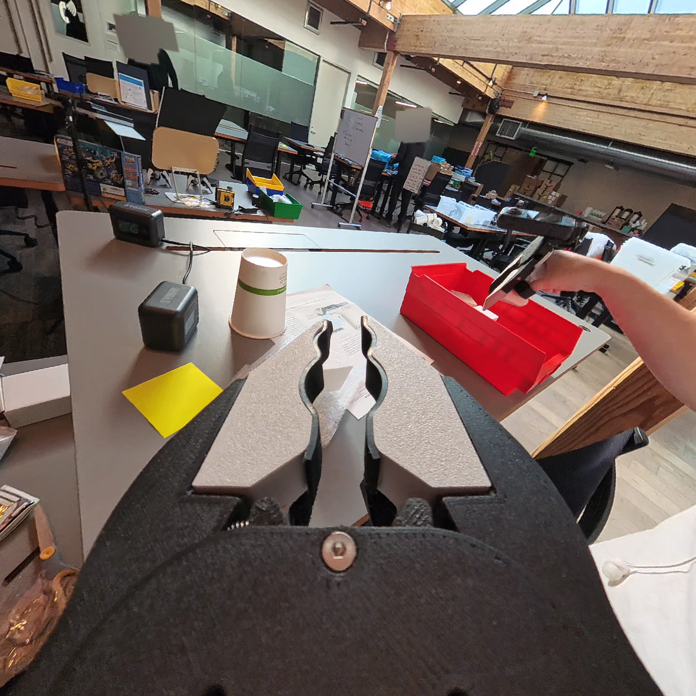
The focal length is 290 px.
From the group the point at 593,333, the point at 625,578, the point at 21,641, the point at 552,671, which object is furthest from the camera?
the point at 593,333

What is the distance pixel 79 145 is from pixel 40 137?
428.8 cm

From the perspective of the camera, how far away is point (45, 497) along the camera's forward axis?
516 mm

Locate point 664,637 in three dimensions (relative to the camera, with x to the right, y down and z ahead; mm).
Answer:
(219, 200, 202)

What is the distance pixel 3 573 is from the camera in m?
0.435

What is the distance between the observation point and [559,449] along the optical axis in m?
1.199

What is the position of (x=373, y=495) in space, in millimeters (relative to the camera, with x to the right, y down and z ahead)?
(26, 147, 291)

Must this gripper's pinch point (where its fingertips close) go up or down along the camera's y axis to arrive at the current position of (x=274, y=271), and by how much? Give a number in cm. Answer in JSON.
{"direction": "up", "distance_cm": 8.7}

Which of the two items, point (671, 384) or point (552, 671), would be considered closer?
point (552, 671)

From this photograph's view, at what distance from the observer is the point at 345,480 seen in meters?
0.300

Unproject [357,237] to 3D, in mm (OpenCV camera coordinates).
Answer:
(33, -366, 969)

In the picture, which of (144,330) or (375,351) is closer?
(375,351)

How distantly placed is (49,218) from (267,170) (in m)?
2.924

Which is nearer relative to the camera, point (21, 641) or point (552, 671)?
point (552, 671)

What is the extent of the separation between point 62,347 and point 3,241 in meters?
1.347

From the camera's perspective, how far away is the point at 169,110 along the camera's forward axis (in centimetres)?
142.6

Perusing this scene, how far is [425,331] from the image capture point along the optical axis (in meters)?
0.593

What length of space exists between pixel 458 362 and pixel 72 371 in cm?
54.8

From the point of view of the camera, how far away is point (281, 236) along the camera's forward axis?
786 mm

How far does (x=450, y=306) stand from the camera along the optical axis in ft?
1.724

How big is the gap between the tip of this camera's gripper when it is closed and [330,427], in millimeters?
212

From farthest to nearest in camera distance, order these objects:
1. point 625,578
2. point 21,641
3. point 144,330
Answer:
point 21,641
point 144,330
point 625,578

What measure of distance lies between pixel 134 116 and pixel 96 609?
9.416 feet

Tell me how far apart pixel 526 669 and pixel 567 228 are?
0.571 meters

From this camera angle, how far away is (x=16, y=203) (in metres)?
1.316

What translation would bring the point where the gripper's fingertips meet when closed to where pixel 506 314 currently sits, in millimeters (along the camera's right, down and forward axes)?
(353, -61, 495)

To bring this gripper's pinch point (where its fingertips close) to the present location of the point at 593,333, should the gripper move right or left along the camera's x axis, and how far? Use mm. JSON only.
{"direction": "right", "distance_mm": 726}
